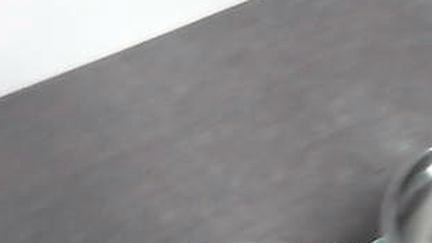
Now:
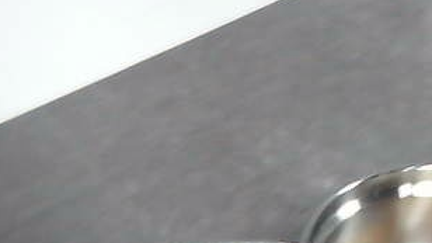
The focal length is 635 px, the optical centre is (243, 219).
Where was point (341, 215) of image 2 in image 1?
out of view
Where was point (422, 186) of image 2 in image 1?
out of view
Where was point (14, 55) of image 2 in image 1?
out of view
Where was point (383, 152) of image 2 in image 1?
out of view
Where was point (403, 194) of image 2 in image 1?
out of view
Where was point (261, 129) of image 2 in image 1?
[336, 87]
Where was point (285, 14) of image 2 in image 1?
out of view
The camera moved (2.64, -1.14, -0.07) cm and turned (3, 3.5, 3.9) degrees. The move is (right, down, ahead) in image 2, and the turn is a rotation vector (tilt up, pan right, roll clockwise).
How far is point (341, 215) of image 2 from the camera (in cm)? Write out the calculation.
In image 1: out of view, so can't triangulate
Estimated depth ≈ 36.1 cm
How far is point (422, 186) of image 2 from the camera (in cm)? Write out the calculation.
In image 1: out of view, so can't triangulate
Estimated depth ≈ 37.4 cm
